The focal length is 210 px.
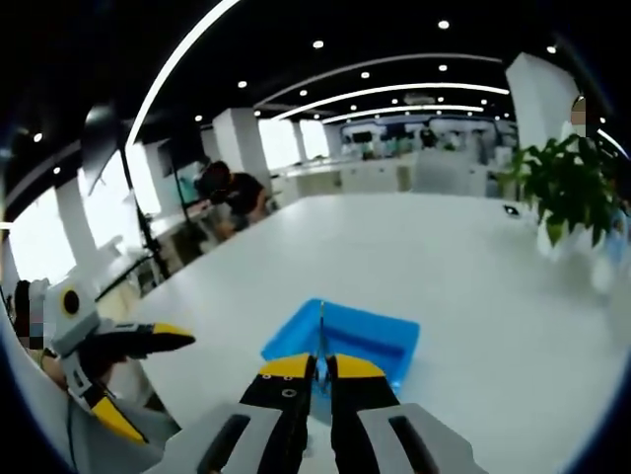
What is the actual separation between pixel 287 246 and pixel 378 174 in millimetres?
2226

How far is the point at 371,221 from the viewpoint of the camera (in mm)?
704

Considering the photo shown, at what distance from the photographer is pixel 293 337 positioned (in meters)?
0.28

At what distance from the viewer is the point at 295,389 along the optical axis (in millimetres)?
67

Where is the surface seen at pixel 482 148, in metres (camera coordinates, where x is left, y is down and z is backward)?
(-2.397, -1.537, -2.059)

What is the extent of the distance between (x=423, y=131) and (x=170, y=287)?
18.752 ft

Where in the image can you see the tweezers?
(321, 337)

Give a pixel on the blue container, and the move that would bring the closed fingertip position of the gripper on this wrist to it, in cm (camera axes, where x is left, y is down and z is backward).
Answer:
(380, 341), offset (-8.3, 6.2, -14.3)

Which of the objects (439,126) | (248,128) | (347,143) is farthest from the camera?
(347,143)

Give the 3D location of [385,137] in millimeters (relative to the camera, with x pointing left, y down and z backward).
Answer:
(-1771, -3098, -4776)

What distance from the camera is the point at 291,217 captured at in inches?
36.60

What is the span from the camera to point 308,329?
12.04 inches

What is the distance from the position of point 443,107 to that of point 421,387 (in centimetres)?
616.7

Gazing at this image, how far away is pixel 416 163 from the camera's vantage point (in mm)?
1344

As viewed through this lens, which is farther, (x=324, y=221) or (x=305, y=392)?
(x=324, y=221)

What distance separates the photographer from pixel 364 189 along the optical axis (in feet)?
8.67

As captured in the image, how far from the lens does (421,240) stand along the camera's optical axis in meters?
0.52

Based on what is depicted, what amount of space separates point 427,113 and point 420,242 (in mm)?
5803

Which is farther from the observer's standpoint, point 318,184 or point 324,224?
point 318,184
